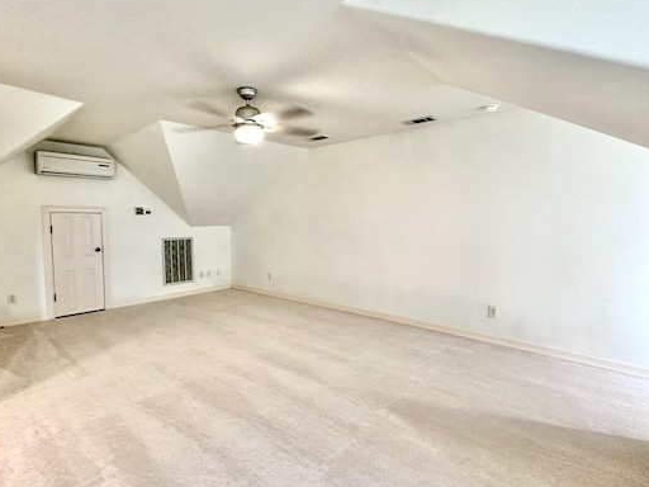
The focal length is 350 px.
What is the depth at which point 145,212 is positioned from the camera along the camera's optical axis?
5799 mm

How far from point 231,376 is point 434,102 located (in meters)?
3.28

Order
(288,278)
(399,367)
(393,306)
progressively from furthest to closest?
1. (288,278)
2. (393,306)
3. (399,367)

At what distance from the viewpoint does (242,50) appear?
7.83 feet

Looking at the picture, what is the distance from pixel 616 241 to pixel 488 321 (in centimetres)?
145

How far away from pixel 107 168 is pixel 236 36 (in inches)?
160

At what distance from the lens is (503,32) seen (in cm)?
149

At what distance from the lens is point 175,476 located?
6.19 ft

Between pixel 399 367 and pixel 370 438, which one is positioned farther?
pixel 399 367

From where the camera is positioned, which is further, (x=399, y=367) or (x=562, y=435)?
(x=399, y=367)

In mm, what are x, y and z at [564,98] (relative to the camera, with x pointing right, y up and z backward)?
(1260, 765, -1900)

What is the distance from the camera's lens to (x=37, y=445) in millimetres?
2102

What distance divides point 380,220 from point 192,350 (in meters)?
3.00

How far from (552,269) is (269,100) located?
3384mm

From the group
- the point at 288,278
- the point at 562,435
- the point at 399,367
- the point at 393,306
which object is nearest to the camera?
the point at 562,435

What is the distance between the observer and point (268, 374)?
3.18 metres

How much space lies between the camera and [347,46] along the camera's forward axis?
235cm

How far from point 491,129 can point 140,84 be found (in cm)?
367

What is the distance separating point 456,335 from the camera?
4340 mm

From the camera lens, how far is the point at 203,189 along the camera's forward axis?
18.1ft

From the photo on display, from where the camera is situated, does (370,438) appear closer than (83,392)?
Yes

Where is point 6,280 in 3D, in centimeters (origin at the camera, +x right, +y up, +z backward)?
(-419, -49, -437)

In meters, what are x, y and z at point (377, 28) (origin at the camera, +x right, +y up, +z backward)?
(0.31, 1.28, -2.09)
